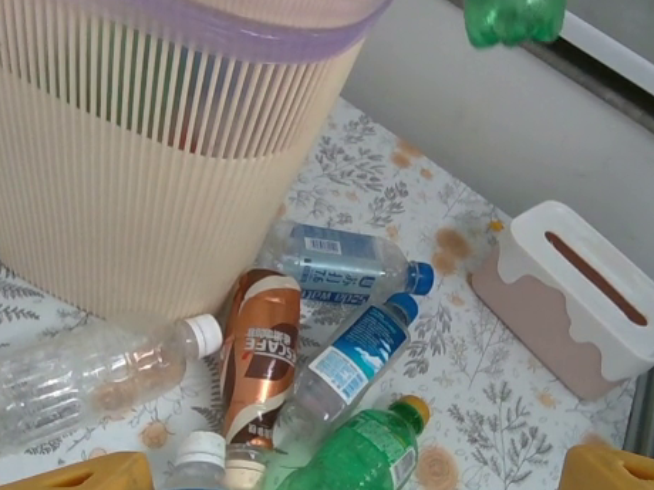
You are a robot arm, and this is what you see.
Give me the depth of pixel (61, 159).
Answer:
31.3 centimeters
Tell me whether pixel (95, 287) is closer to the camera than pixel (13, 94).
Answer:
No
How much distance separates the camera from pixel (179, 441)?
Answer:
39.2 centimeters
